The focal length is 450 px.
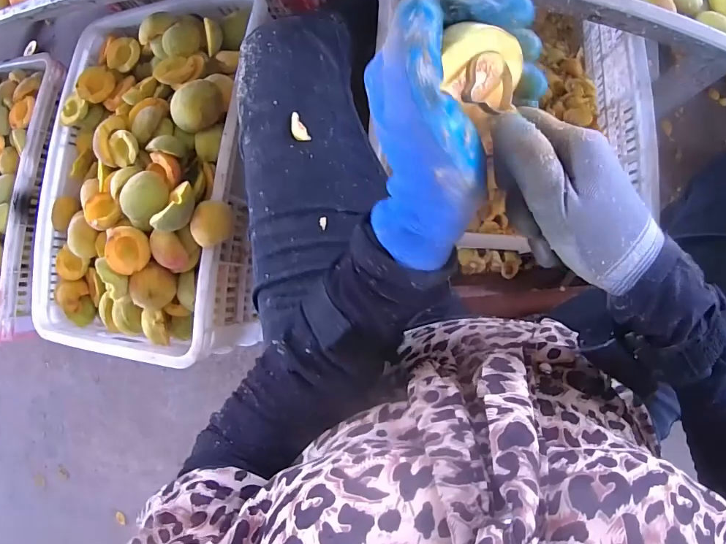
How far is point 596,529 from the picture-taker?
0.456 ft

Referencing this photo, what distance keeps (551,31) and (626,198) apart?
64.9 cm

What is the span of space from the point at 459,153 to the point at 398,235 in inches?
2.15

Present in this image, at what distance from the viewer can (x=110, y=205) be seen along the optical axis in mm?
510

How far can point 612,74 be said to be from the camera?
1.687 feet

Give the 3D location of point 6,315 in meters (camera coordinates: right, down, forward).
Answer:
(-0.605, 0.072, 0.579)

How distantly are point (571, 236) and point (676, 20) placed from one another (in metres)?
0.289

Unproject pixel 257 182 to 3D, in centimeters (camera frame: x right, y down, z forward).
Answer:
(-9.8, -8.3, 40.3)

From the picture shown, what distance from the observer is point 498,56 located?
0.206 meters

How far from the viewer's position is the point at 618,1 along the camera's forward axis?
29.8 centimetres

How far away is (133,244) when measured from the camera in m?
0.500

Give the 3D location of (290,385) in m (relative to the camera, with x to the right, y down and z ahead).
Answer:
(-0.043, 0.067, 0.258)

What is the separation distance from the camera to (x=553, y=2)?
0.383 m

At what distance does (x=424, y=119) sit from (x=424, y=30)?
4.3 centimetres

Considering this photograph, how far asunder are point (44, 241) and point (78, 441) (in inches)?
22.46

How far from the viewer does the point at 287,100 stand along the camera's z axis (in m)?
0.377

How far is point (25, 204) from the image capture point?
1.972 feet
